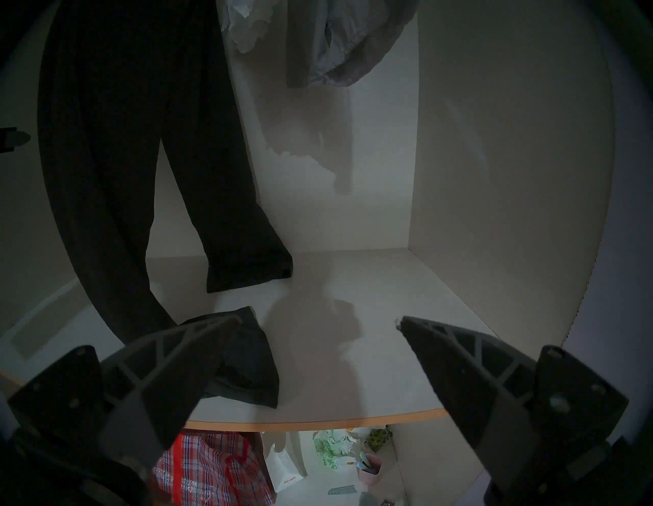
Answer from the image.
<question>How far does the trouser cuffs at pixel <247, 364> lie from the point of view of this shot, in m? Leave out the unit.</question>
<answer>0.325</answer>
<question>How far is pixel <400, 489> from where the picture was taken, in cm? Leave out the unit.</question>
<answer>67.2</answer>
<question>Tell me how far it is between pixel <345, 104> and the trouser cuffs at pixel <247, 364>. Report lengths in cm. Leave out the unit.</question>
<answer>59.6</answer>
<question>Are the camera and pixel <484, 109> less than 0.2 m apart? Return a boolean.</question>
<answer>False</answer>
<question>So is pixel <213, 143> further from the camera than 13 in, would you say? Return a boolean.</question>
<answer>True</answer>
